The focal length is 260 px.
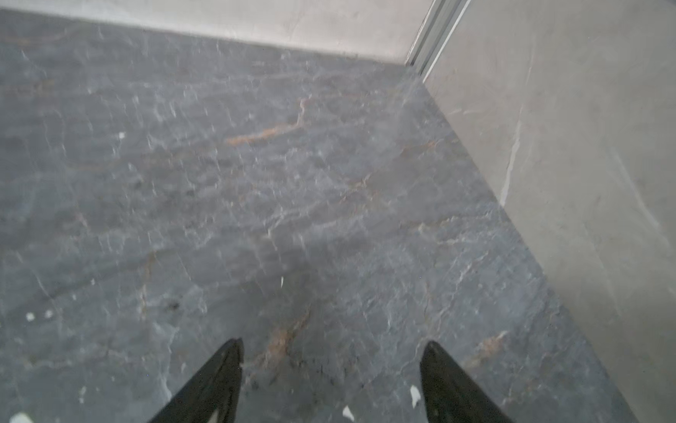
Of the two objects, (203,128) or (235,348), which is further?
(203,128)

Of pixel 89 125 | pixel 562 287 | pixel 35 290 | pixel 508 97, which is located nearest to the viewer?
pixel 35 290

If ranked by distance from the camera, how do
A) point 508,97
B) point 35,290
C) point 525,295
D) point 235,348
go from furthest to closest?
1. point 508,97
2. point 525,295
3. point 35,290
4. point 235,348

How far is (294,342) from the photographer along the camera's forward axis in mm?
170

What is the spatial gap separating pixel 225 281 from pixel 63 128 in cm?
17.4

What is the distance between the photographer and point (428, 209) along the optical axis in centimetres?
26.7

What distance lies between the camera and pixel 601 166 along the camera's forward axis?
269 millimetres

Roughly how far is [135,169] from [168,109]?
0.069m

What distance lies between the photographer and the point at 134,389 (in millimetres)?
136

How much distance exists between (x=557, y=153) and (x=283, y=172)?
12.38 inches

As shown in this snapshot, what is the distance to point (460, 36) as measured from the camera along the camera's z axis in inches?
15.53

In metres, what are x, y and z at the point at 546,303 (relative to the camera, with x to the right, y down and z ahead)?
(0.199, 0.082, 0.251)

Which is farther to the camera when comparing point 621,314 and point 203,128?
point 621,314

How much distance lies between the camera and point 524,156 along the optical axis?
0.334 metres

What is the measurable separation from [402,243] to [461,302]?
0.219 ft

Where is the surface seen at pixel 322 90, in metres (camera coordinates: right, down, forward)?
(-0.021, -0.142, 0.319)

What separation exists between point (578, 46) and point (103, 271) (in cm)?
46.3

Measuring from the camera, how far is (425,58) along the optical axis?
0.440 metres

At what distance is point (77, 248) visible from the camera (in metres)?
0.159

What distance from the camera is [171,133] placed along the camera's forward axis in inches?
8.73

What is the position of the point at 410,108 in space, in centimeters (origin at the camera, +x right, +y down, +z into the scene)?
(10.0, -13.5, 35.7)

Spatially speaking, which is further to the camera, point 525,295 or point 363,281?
point 525,295

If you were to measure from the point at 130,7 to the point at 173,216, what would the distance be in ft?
0.884
